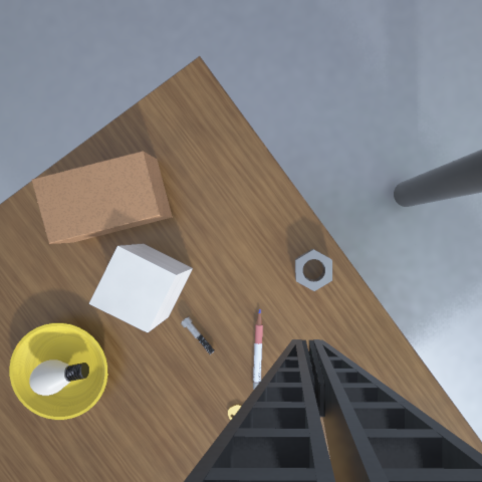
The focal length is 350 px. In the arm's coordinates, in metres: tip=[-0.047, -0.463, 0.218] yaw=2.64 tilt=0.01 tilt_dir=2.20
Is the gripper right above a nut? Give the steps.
Nut: pixel (318, 280)
Going straight down, the gripper lands at: (290, 275)
Offset right in the image ≈ 0.030 m
Offset up in the image ≈ -0.002 m
Image right, in the arm's axes = (cos(yaw), sin(yaw)) = (cos(2.64), sin(2.64)) = (-0.877, 0.481)
Image up, in the arm's axes = (-sin(yaw), cos(yaw)) = (-0.481, -0.877)
Move = offset right × image right + offset up × image up = 0.030 × (-0.877, 0.481) + (-0.002) × (-0.481, -0.877) = (-0.025, 0.016) m
New position = tip + move = (-0.047, -0.463) + (-0.025, 0.016) = (-0.072, -0.447) m
Distance to move = √((-0.025)² + 0.016²) = 0.030 m
Lined up (within 0.02 m)? 0.030 ≥ 0.02, so no
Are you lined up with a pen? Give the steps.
Pen: pixel (257, 350)
Going straight down, the gripper lands at: (290, 275)
Offset right in the image ≈ -0.036 m
Offset up in the image ≈ -0.082 m
Image right, in the arm's axes = (cos(yaw), sin(yaw)) = (cos(2.64), sin(2.64)) = (-0.877, 0.481)
Image up, in the arm's axes = (-sin(yaw), cos(yaw)) = (-0.481, -0.877)
Move = offset right × image right + offset up × image up = -0.036 × (-0.877, 0.481) + (-0.082) × (-0.481, -0.877) = (0.071, 0.055) m
New position = tip + move = (-0.047, -0.463) + (0.071, 0.055) = (0.024, -0.408) m
Distance to move = √(0.071² + 0.055²) = 0.090 m
Lined up (within 0.02 m)? 0.090 ≥ 0.02, so no
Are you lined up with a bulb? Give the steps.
Bulb: pixel (56, 376)
Going straight down, the gripper lands at: (290, 275)
Offset right in the image ≈ -0.239 m
Offset up in the image ≈ -0.100 m
Image right, in the arm's axes = (cos(yaw), sin(yaw)) = (cos(2.64), sin(2.64)) = (-0.877, 0.481)
Image up, in the arm's axes = (-sin(yaw), cos(yaw)) = (-0.481, -0.877)
Move = offset right × image right + offset up × image up = -0.239 × (-0.877, 0.481) + (-0.100) × (-0.481, -0.877) = (0.258, -0.027) m
New position = tip + move = (-0.047, -0.463) + (0.258, -0.027) = (0.211, -0.490) m
Distance to move = √(0.258² + (-0.027)²) = 0.259 m
Lined up (within 0.02 m)? 0.259 ≥ 0.02, so no
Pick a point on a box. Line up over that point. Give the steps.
Box: pixel (101, 198)
Going straight down, the gripper lands at: (290, 275)
Offset right in the image ≈ -0.188 m
Offset up in the image ≈ 0.081 m
Image right, in the arm's axes = (cos(yaw), sin(yaw)) = (cos(2.64), sin(2.64)) = (-0.877, 0.481)
Image up, in the arm's axes = (-sin(yaw), cos(yaw)) = (-0.481, -0.877)
Move = offset right × image right + offset up × image up = -0.188 × (-0.877, 0.481) + 0.081 × (-0.481, -0.877) = (0.126, -0.161) m
New position = tip + move = (-0.047, -0.463) + (0.126, -0.161) = (0.079, -0.624) m
Distance to move = √(0.126² + (-0.161)²) = 0.204 m
Lined up before moving (within 0.02 m)? 0.204 ≥ 0.02, so no
